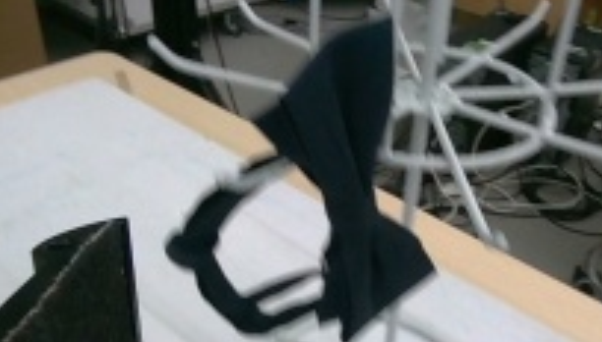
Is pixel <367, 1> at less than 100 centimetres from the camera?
No
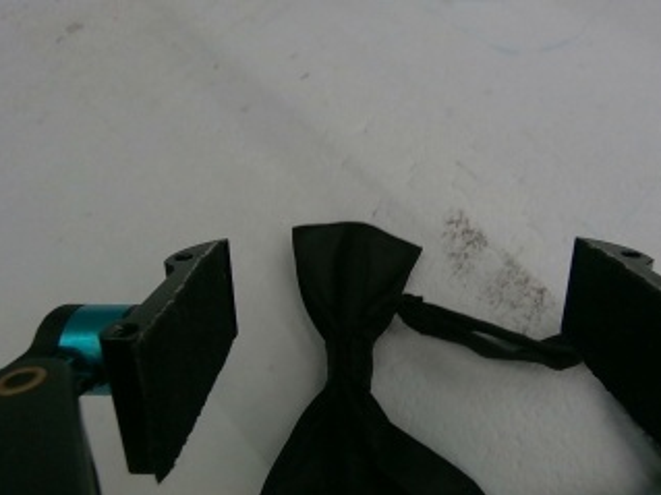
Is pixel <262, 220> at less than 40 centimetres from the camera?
Yes
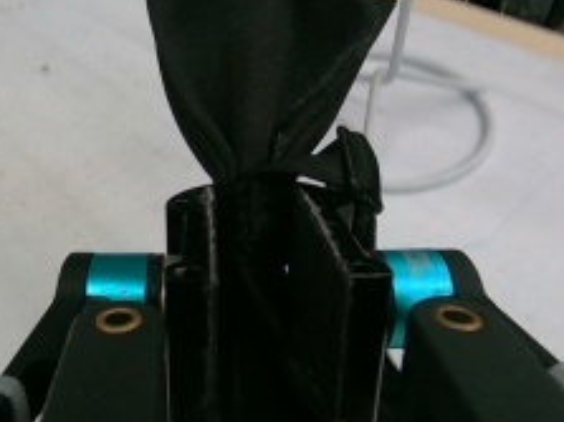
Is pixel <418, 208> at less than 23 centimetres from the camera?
No
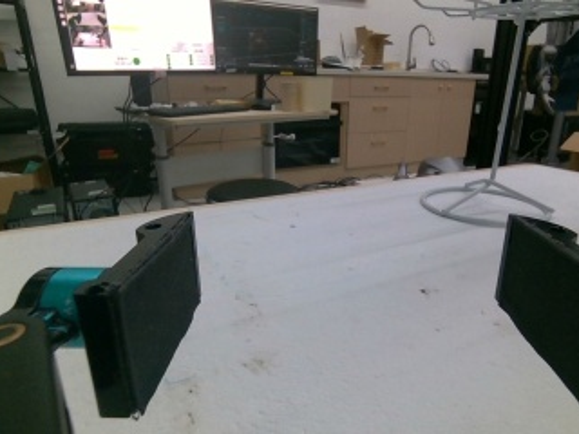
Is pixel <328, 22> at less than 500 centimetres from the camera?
Yes
